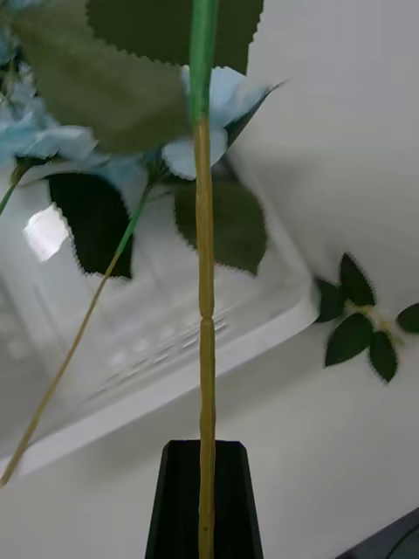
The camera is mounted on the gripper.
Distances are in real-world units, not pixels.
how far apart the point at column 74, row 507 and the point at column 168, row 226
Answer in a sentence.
My estimate is 11.1 in.
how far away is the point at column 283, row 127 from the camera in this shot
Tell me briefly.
13.3 in or so.
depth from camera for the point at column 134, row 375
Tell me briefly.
Maybe 12.3 in.
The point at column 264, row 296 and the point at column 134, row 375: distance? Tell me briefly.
Looks like 5.5 in.
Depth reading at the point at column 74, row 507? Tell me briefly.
Estimated at 12.6 in.
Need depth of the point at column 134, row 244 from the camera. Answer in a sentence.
It's roughly 12.8 in from the lens.
